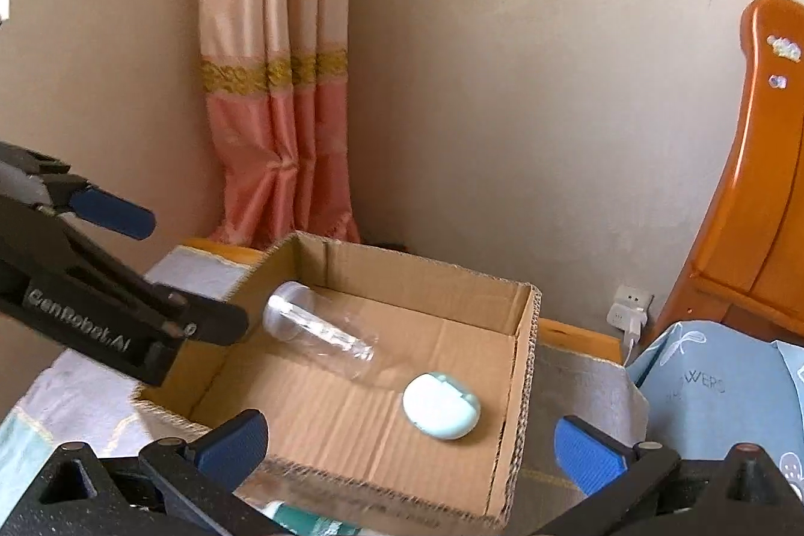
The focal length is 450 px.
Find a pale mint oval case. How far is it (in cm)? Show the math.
Location: (441, 405)
Edges: (409, 383), (471, 431)
Size in pixels = √((471 - 409)² + (431 - 383)²) = 78 px
True size ≈ 6.1 cm
Depth = focal length × true size / size in pixels = 450 × 6.1 / 78 = 35.2 cm
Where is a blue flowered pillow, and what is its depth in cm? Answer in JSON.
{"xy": [789, 429], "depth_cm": 49.0}
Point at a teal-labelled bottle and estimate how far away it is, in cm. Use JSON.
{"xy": [308, 523], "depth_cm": 25.0}
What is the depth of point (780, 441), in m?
0.476
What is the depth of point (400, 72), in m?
0.843
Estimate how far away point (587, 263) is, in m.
0.943
